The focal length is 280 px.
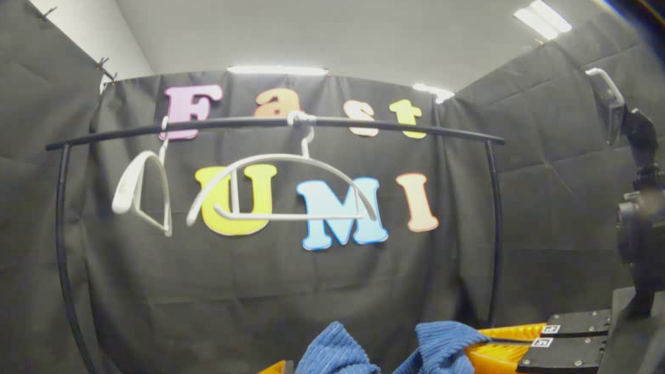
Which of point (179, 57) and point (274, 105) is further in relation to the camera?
point (179, 57)

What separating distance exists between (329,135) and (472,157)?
0.78 m

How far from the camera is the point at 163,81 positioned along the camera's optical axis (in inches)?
43.12

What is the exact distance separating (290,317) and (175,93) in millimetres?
1212

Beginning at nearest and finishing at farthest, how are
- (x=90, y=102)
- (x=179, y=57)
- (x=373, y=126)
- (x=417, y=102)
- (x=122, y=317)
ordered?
(x=373, y=126), (x=122, y=317), (x=90, y=102), (x=417, y=102), (x=179, y=57)

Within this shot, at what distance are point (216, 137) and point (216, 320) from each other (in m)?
0.81

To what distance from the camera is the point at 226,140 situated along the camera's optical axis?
1059 millimetres

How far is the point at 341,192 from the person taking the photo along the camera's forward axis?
108.4 centimetres

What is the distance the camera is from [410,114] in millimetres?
1278

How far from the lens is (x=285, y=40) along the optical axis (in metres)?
2.30

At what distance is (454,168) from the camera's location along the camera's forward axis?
4.055 ft

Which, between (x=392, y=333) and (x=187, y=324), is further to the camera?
(x=392, y=333)

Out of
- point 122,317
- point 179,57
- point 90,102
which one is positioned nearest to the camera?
point 122,317

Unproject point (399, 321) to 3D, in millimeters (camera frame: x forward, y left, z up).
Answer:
(894, -269, -559)

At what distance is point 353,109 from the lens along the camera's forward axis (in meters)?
1.17

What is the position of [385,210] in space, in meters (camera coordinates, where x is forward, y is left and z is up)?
(1.041, -0.206, -0.097)

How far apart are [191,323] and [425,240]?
94.7 cm

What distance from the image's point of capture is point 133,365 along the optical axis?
1.872 feet

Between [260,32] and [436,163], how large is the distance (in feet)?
7.00

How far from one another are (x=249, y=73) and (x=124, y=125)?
651 mm

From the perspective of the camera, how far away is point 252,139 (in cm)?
109.3

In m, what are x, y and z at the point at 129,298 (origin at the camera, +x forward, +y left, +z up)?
(0.661, 0.678, -0.411)
